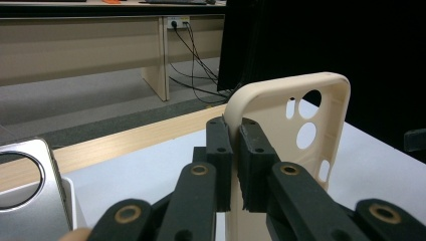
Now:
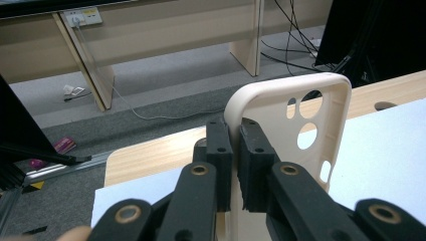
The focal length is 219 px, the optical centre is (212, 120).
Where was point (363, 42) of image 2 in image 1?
[249, 72]
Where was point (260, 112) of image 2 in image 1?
moved
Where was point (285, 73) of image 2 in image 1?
[193, 98]
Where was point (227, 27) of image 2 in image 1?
[132, 54]
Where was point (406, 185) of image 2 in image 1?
hidden
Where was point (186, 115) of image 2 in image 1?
hidden
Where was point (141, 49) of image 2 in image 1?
[30, 72]
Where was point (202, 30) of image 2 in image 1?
[105, 55]
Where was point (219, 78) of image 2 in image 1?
[129, 103]
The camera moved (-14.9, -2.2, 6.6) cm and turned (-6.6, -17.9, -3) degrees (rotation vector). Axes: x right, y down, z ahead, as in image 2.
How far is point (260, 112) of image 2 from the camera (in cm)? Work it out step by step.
Same point in image 1: it moved, so can't triangulate
Estimated depth ~ 13.5 cm
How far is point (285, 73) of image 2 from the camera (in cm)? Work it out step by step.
Same point in image 1: (193, 98)
Lens distortion: small
Without the rotation = (193, 98) rotated by (6.6, 17.9, 3) degrees = (265, 72)
Shift in x = 265 - 285 = -20 px
Pixels from centre = 265 - 212 = 53 px
Depth = (focal length * move right - pixels from centre * move ahead) / shift = (219 * (-14.9) - 53 * 6.6) / (-20) = (-3263.1 - 349.8) / (-20) = -3612.9 / (-20) = 180.6 cm
